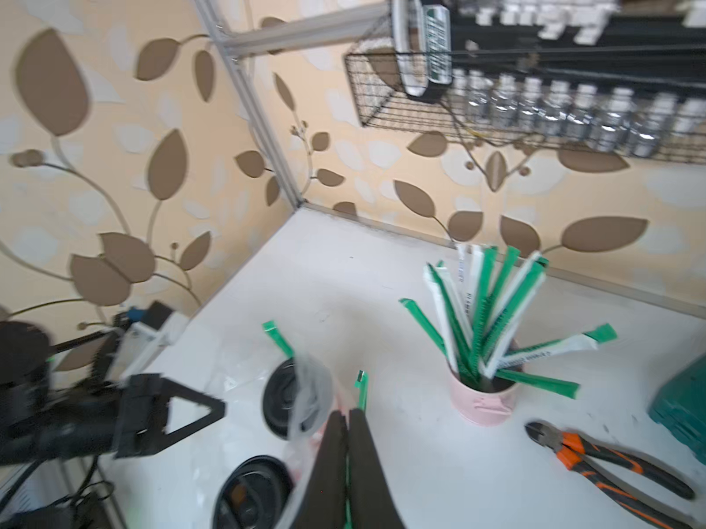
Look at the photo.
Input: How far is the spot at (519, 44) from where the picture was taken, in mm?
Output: 265mm
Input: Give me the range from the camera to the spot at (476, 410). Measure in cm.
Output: 40.2cm
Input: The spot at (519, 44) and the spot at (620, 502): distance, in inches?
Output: 18.4in
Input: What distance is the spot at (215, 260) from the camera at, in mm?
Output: 812mm
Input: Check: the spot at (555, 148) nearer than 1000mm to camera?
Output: yes
